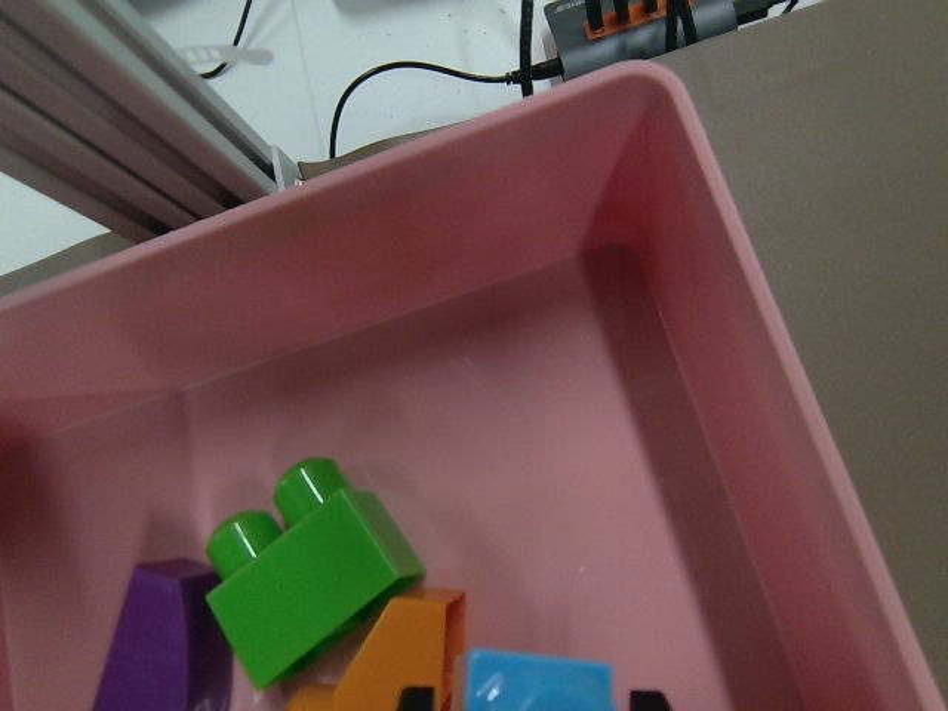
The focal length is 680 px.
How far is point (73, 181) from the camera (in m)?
0.235
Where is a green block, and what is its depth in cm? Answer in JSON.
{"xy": [301, 585], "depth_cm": 23.8}
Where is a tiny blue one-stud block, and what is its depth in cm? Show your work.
Position in the image: (495, 680)
Endpoints: (455, 679), (611, 679)
Apparent size = 611 - 455 = 156 px
Physical size ≈ 3.0 cm
Distance = focal length × physical size / apparent size = 680 × 3.0 / 156 = 13.1 cm
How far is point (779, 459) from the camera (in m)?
0.180
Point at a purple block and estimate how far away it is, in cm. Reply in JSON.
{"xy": [169, 655], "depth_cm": 24.3}
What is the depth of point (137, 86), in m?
0.197
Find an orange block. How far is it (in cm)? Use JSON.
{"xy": [412, 645], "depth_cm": 22.6}
